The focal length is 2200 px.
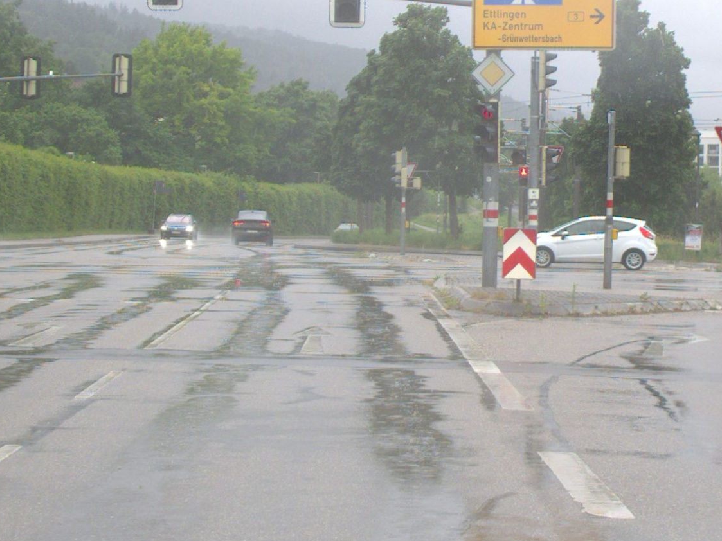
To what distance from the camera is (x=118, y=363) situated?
68.0ft

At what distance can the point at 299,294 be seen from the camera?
1584 inches

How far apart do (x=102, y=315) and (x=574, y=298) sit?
776 cm

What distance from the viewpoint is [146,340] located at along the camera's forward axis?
2352 cm

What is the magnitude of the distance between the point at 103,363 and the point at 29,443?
21.7 ft

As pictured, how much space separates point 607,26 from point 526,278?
828 centimetres

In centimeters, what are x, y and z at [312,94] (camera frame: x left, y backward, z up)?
(88, -4025, 320)

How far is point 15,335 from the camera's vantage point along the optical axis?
24015 millimetres

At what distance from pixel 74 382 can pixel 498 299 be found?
50.5 ft

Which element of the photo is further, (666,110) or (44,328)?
(666,110)

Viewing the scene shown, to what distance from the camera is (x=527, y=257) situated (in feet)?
108

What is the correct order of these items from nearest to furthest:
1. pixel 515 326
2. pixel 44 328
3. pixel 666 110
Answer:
pixel 44 328 < pixel 515 326 < pixel 666 110

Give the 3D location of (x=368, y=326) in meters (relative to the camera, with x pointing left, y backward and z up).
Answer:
(-0.15, -40.50, -1.01)

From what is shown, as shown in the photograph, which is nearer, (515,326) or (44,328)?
(44,328)

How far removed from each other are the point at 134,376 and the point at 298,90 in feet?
70.4

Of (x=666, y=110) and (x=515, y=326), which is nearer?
(x=515, y=326)

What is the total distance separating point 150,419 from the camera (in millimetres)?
15508

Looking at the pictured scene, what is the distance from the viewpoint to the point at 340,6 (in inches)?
1574

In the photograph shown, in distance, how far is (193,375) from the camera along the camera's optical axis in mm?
19357

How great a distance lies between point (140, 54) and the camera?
228 feet

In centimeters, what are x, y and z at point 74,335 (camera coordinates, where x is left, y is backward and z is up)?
(318, -2448, -71)

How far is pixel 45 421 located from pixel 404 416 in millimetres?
17896

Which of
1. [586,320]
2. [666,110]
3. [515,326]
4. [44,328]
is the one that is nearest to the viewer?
[44,328]
